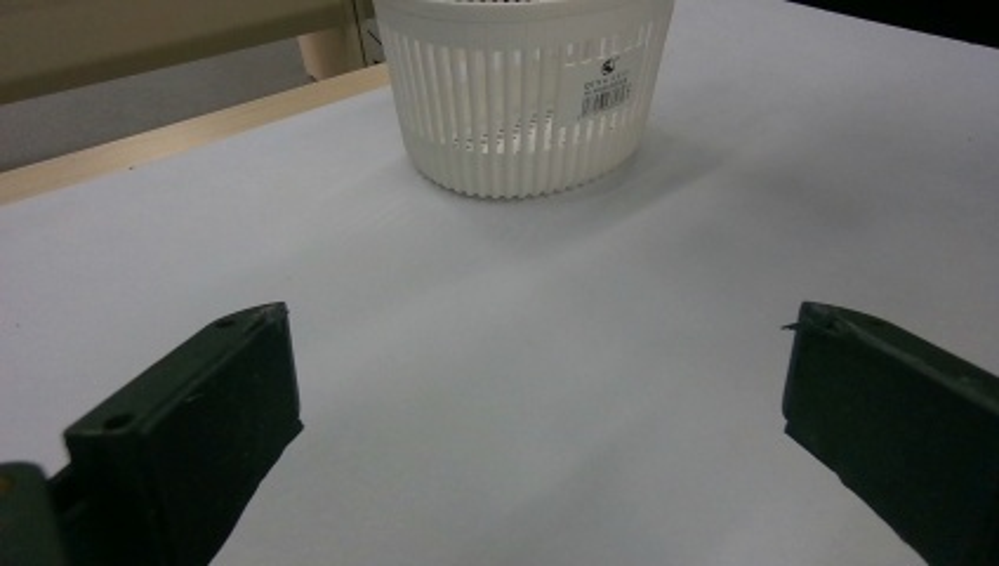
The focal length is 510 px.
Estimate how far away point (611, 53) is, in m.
0.232
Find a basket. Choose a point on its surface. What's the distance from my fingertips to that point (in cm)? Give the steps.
Where the fingertips would meet: at (542, 317), depth ≈ 11.4 cm
Basket: at (526, 90), depth ≈ 24.1 cm
Ahead = object depth - fingertip depth = 24.1 - 11.4 = 12.7 cm
Right of the fingertips ≈ 0.3 cm
Down from the fingertips ≈ -9.8 cm
Total distance = √(ahead² + right² + down²) = √(12.7² + 0.3² + (-9.8)²) = 16.0 cm
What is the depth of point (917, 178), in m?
0.298
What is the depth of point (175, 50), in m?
1.417
